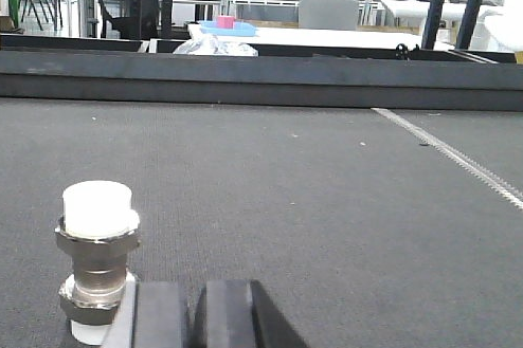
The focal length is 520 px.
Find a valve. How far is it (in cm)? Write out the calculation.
Pixel: (98, 257)
Edge pixels: (97, 180), (97, 345)
Span in pixels = 345 − 180 = 165 px
True span ≈ 10.1 cm
Depth = focal length × true span / span in pixels = 520 × 10.1 / 165 = 31.8 cm
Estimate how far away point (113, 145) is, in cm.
67.2
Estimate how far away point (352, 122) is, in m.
0.821
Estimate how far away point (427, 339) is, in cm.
34.3
